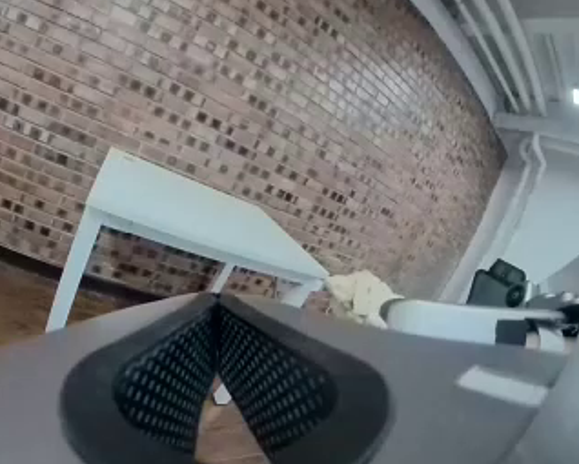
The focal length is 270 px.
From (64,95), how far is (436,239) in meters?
3.091

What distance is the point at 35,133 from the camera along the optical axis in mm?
753

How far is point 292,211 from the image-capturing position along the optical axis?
1.611m

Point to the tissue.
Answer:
[359, 293]

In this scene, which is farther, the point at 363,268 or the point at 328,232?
the point at 363,268

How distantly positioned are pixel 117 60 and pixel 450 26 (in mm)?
2372

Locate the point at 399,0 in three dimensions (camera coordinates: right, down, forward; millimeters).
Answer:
(815, -1398, 1394)

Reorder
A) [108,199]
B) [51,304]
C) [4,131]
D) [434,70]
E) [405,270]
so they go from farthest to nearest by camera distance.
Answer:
1. [405,270]
2. [434,70]
3. [51,304]
4. [4,131]
5. [108,199]

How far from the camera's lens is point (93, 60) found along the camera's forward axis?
2.464 feet

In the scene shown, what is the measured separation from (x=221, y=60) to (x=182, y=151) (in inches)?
17.97

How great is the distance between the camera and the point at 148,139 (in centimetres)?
102.2

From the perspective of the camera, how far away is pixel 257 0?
979mm

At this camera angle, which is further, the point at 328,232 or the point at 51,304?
the point at 328,232

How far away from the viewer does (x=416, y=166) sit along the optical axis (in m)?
2.076

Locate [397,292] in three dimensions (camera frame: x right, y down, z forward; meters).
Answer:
(1.029, 0.585, 2.734)

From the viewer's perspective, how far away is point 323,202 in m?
1.708

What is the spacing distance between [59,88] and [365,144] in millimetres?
1684

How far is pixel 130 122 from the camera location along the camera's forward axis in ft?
3.113
